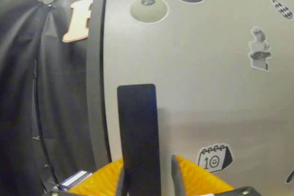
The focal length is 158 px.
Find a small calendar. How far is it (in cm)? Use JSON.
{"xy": [214, 157], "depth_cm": 13.4}
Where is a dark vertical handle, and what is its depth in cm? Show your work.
Pixel: (139, 142)
Opposite edges: (121, 149), (159, 147)
Size in pixels = sqrt((159 - 121)^2 + (149 - 147)^2) = 38 px
True size: about 2.6 cm
Distance = focal length * true size / size in pixels = 158 * 2.6 / 38 = 10.8 cm
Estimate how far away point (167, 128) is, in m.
0.135
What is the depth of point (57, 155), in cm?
47.1
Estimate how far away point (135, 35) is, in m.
0.137
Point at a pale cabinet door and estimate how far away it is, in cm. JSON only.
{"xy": [226, 99], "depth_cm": 13.6}
